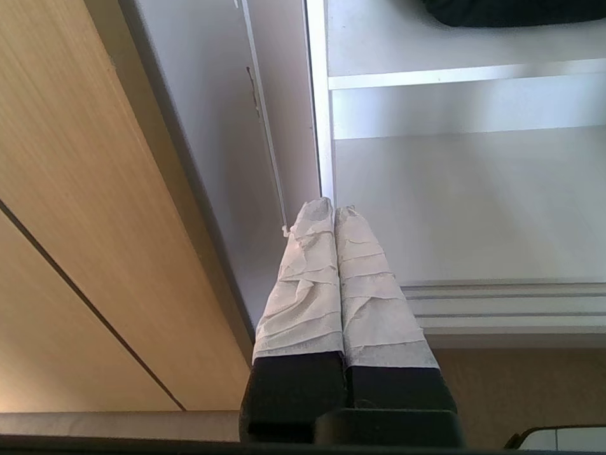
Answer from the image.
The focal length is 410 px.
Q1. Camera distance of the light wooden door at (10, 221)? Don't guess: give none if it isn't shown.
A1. Somewhere near 367 millimeters.

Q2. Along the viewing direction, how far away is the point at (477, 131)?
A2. Approximately 1120 millimeters.

